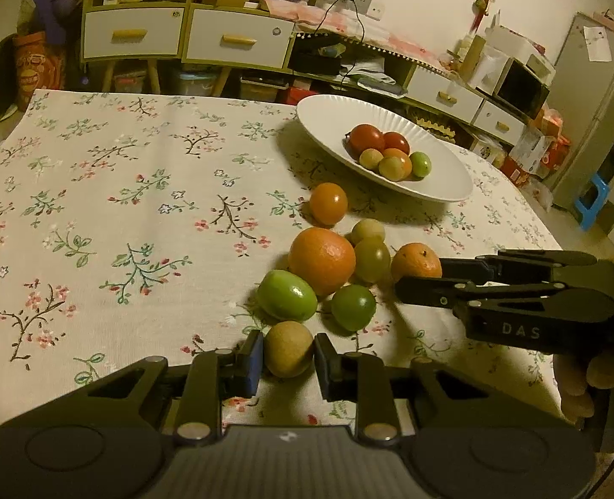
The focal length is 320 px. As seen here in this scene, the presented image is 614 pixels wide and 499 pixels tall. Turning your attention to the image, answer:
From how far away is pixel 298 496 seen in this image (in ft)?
0.134

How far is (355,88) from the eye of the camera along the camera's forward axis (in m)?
1.144

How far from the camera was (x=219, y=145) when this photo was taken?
11.17 inches

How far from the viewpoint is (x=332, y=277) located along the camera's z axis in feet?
0.593

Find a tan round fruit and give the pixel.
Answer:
(288, 352)

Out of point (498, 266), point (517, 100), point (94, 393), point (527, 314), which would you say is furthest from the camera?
point (517, 100)

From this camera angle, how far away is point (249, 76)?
1.061 metres

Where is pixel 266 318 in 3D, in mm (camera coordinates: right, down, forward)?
(-23, 39, 176)

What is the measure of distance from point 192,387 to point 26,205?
0.216m

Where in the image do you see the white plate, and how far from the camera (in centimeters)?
(340, 108), 36.3 centimeters

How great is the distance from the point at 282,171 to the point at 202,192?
0.079 metres

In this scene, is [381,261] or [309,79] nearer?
[381,261]

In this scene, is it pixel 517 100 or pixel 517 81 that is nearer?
pixel 517 81

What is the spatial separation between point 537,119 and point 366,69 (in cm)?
116.3

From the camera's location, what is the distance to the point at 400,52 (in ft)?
3.518

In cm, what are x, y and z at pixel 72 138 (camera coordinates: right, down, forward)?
(-22.8, -11.4, 23.4)

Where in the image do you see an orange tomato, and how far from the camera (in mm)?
(328, 203), 237 mm

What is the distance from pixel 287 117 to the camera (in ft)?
1.196

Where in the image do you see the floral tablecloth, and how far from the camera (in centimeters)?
(128,188), 21.1 centimeters

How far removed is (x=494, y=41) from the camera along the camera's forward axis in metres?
1.181

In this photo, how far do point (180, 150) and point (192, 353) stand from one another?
7.46 inches

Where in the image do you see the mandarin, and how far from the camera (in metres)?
[415,259], 0.198 metres

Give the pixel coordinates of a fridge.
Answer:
[595,103]
